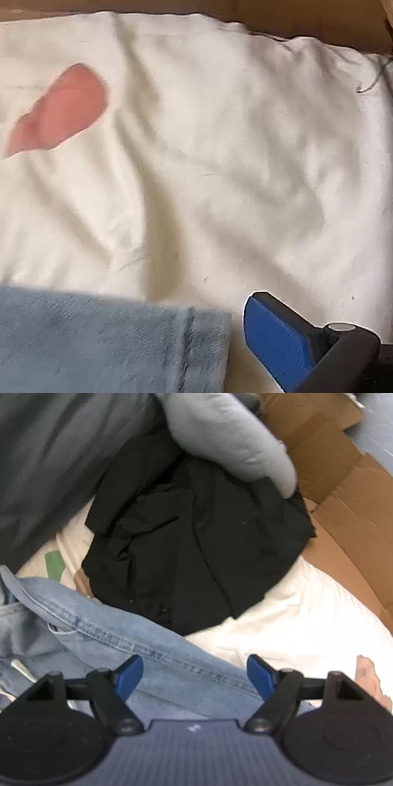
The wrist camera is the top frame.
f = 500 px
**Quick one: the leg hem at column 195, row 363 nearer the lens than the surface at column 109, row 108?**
Yes

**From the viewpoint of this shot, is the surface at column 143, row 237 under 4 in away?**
No

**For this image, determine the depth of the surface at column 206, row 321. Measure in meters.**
0.208 m

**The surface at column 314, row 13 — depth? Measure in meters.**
0.303 m

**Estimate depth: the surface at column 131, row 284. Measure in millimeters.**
228 mm

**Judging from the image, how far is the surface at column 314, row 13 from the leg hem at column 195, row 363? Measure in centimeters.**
22.6 cm

